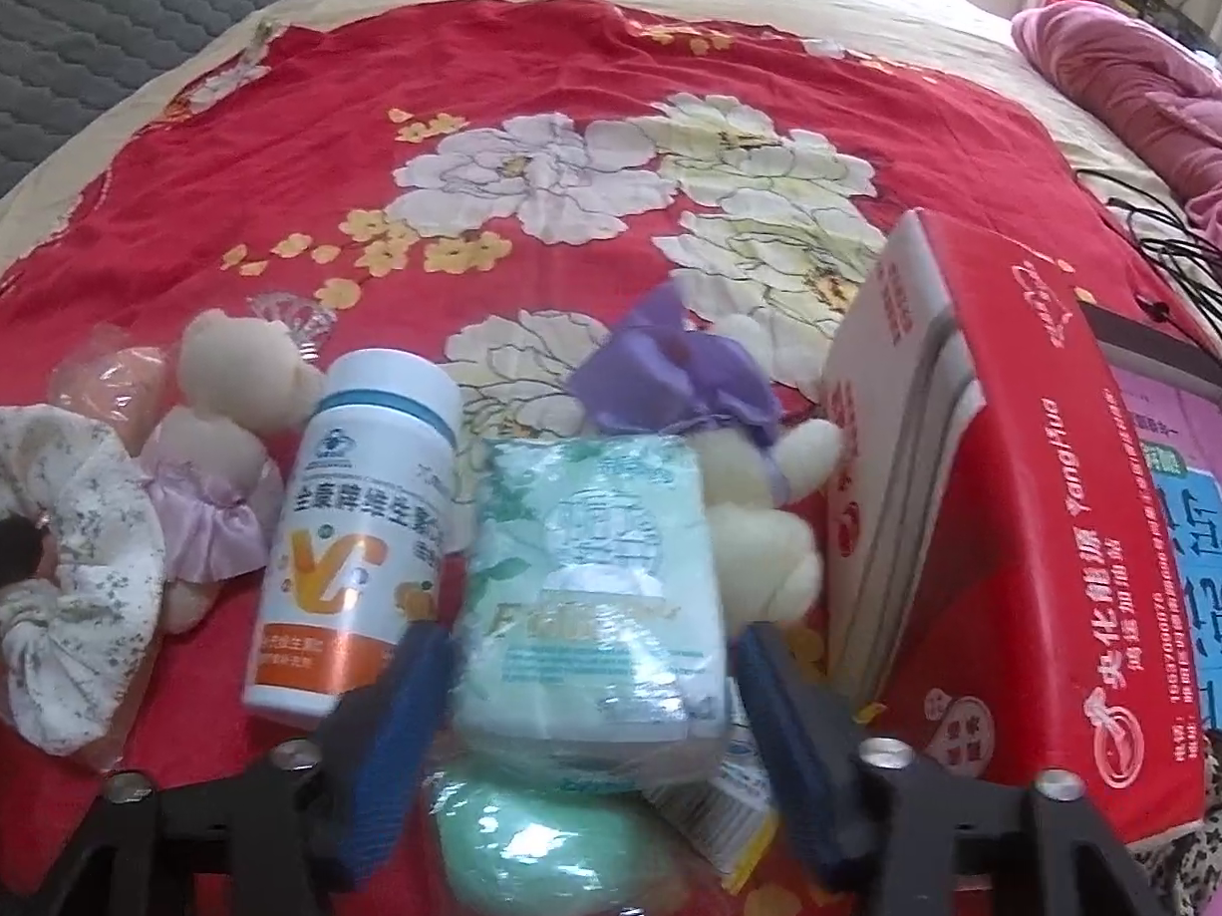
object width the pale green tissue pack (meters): 0.05
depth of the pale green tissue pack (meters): 0.11
